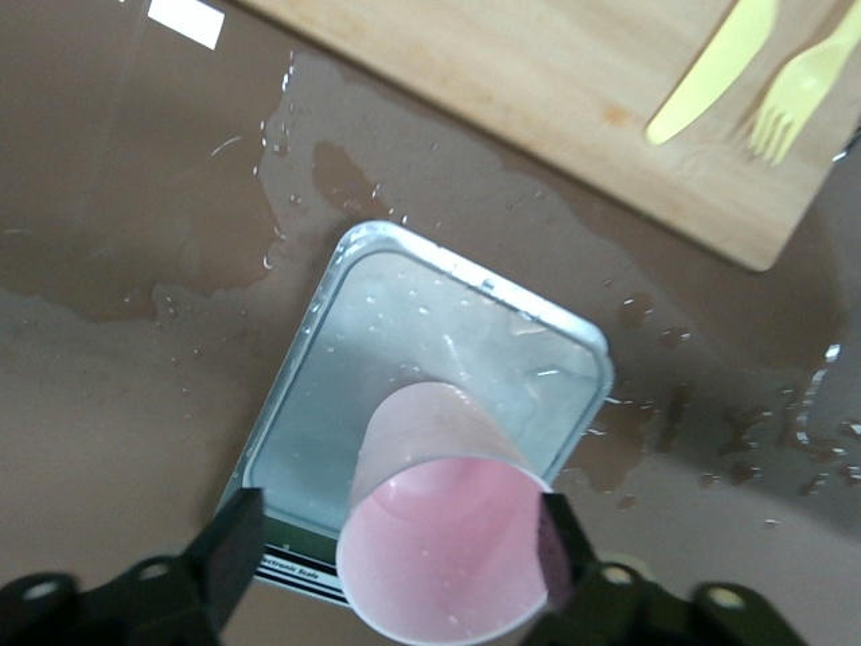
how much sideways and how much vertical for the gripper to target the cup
You'd go 0.5 inches right and 1.4 inches down.
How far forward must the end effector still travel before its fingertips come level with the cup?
1.9 inches forward.
